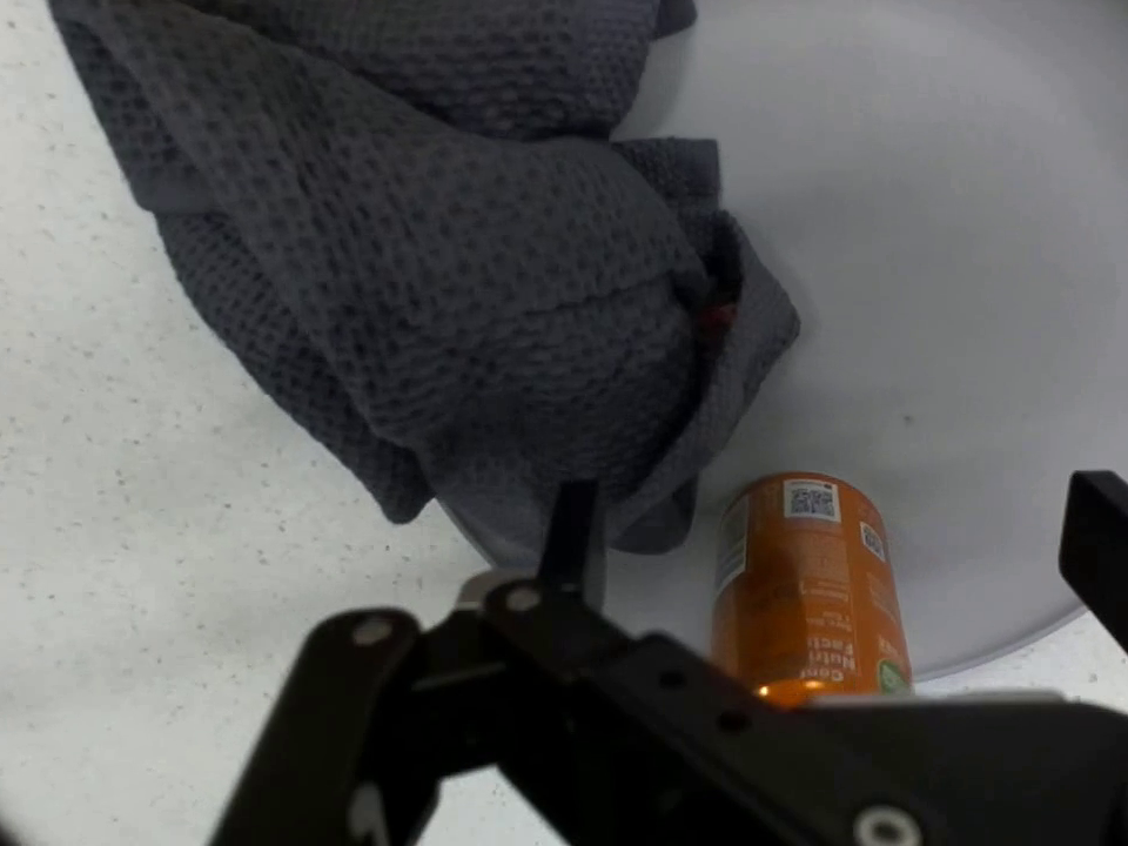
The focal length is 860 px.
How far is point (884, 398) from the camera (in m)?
0.28
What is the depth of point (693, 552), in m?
0.31
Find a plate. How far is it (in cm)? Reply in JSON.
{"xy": [1031, 259], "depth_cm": 25.3}
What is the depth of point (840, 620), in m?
0.23
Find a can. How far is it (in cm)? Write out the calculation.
Pixel: (810, 576)
Edges: (716, 597), (893, 577)
Span in the image = √((893 - 716)² + (597 - 577)²) = 178 px
Real span ≈ 5.3 cm
Depth = focal length · real span / span in the image = 860 · 5.3 / 178 = 25.6 cm
